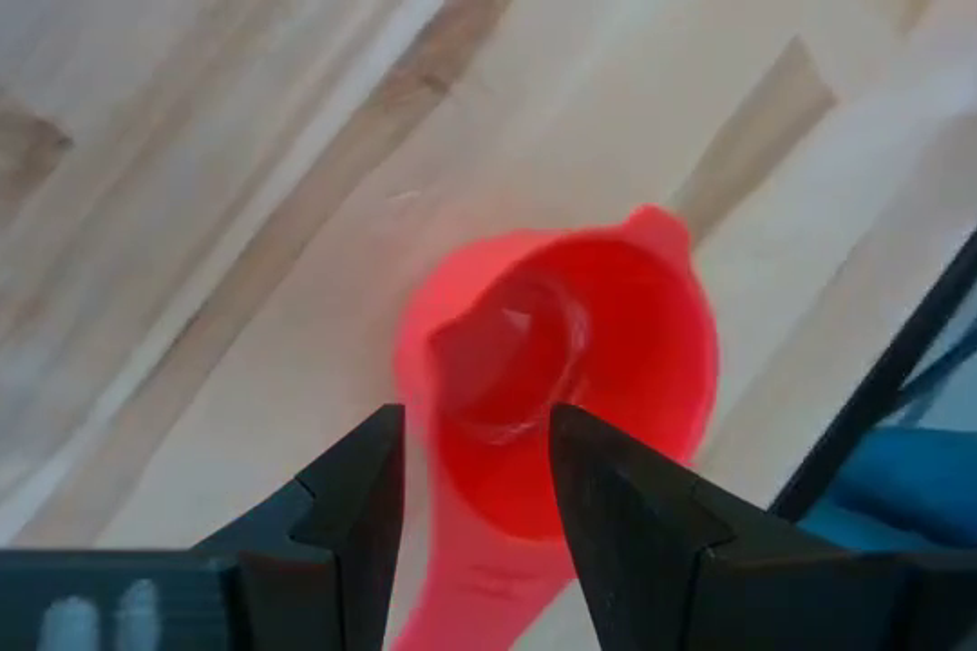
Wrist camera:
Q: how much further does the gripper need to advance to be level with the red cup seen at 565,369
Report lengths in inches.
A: 2.7
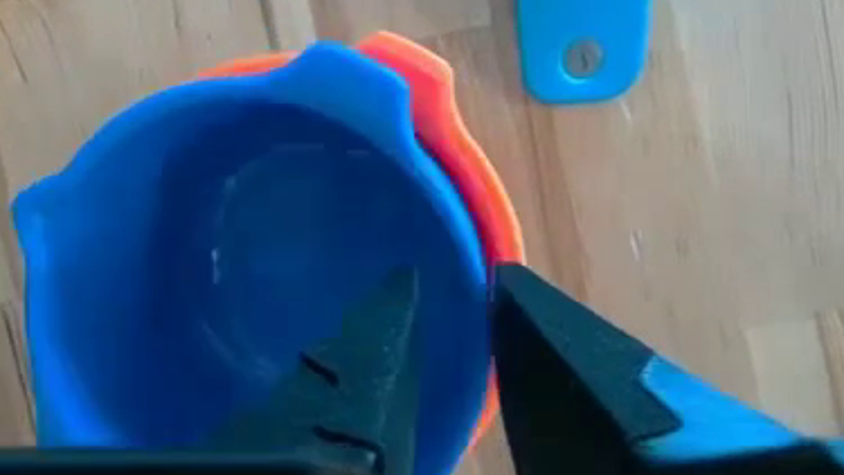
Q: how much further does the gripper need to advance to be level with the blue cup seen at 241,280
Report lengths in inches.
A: 1.8
